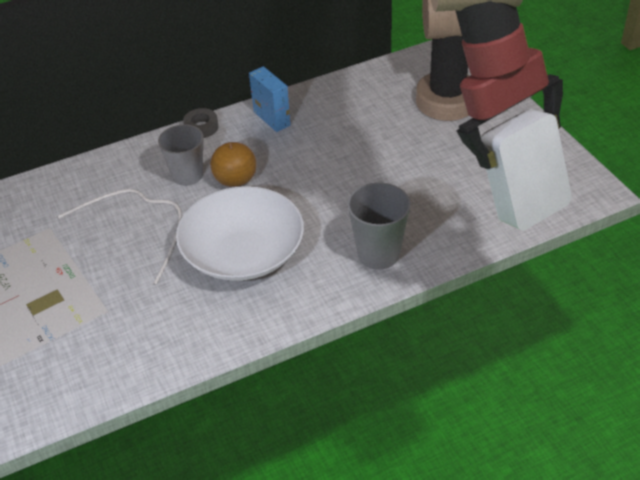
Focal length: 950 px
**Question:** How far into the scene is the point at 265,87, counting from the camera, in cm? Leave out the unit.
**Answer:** 156

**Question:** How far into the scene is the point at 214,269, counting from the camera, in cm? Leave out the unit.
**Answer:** 138

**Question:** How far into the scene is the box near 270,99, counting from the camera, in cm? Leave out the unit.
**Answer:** 156

